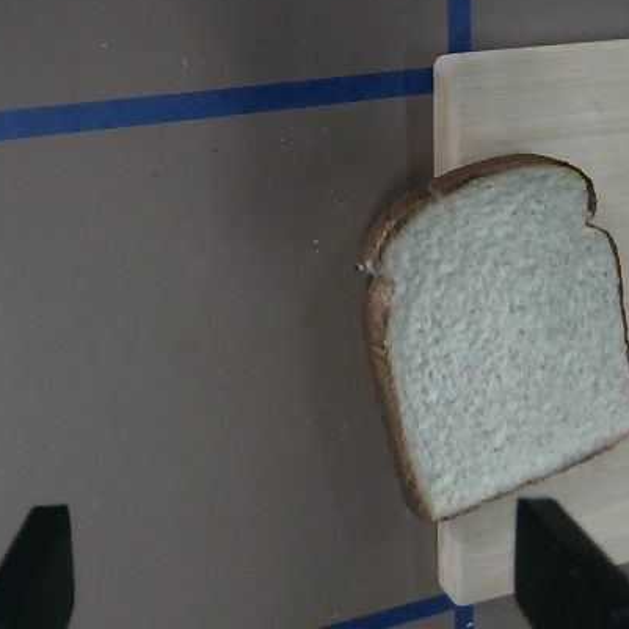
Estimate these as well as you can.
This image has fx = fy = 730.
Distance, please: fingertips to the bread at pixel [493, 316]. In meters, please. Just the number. 0.154
